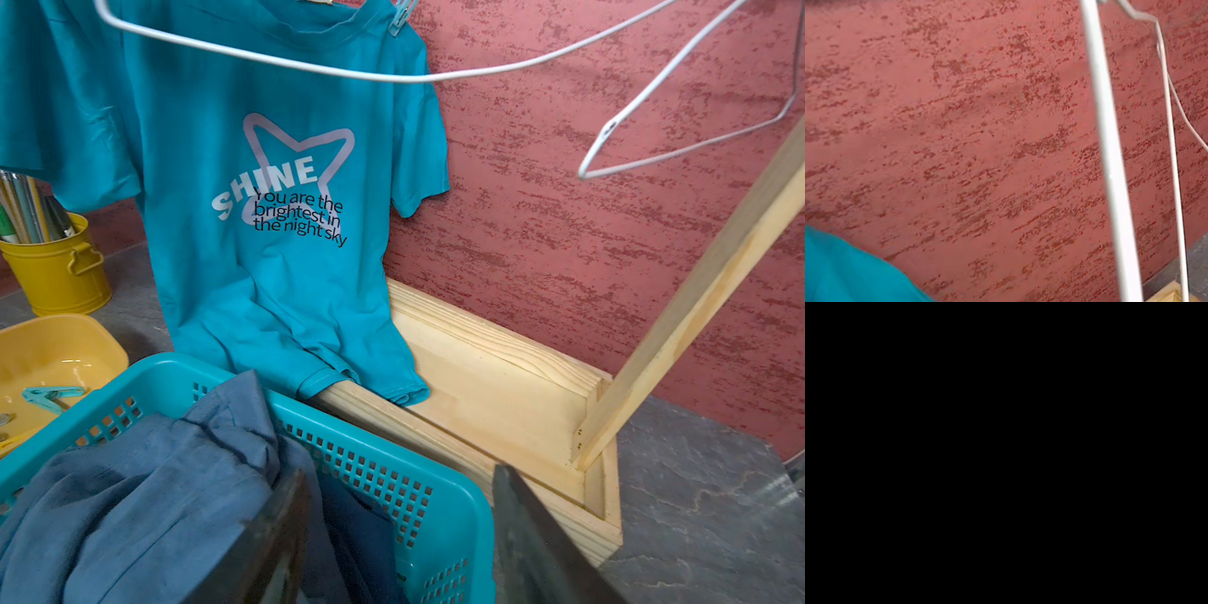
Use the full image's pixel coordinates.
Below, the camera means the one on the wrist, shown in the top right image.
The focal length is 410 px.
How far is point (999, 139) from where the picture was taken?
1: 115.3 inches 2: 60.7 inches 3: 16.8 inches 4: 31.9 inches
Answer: 3: 16.8 inches
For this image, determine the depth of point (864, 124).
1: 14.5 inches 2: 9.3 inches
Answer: 1: 14.5 inches
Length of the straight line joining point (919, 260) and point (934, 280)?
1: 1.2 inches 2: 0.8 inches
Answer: 1: 1.2 inches
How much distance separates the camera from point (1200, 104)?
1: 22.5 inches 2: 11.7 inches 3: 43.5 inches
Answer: 1: 22.5 inches
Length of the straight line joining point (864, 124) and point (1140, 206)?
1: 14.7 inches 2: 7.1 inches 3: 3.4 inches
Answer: 1: 14.7 inches
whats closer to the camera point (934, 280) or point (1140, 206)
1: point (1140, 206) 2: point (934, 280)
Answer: 2: point (934, 280)
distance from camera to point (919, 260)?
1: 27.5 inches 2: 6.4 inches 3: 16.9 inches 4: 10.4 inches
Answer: 3: 16.9 inches
